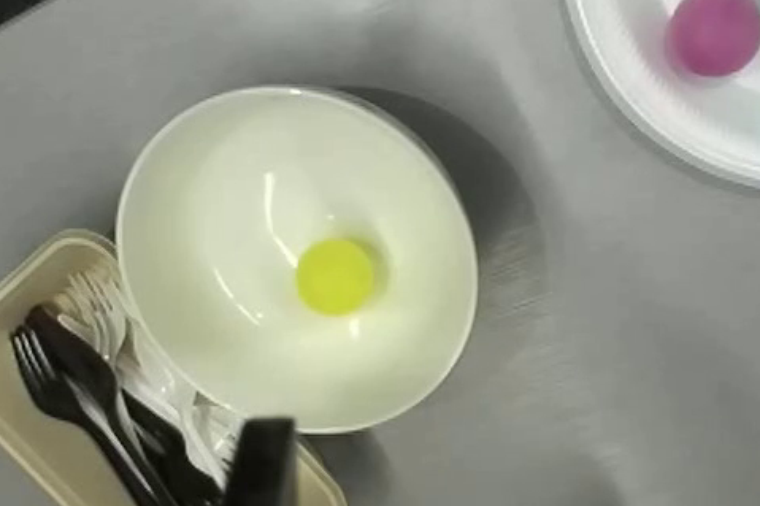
Input: Taking the pink ball at pixel <716, 30> as reference, does the yellow ball at pixel <335, 276> lie to the right or left of it in the picture?
Output: left
Input: which direction does the yellow ball at pixel <335, 276> need to be dragged to reach the white bowl at pixel <200, 227>, right or left?
Output: left
Input: The white bowl at pixel <200, 227> won't move. To reach it, does the pink ball at pixel <716, 30> go up or down in the image?
Output: down
Input: If the fingers spread to 3.1 inches, is the yellow ball at pixel <335, 276> too wide for them? (yes/no)
Output: no
Input: In the frame, which way do you look from the pink ball at pixel <716, 30> to find the yellow ball at pixel <335, 276>: down or up?
Output: down
